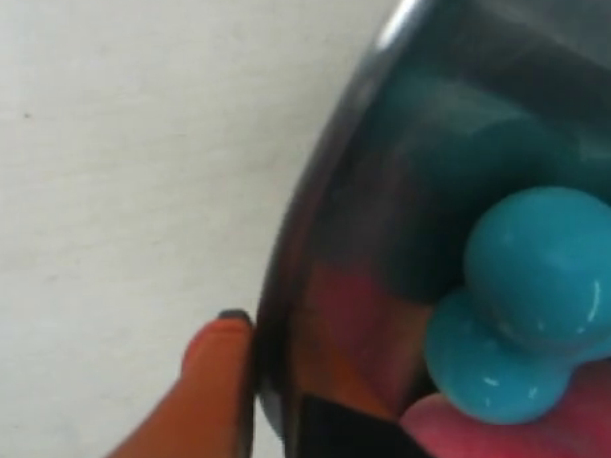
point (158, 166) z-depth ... 192 mm
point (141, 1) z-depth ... 173 mm
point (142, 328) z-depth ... 213 mm
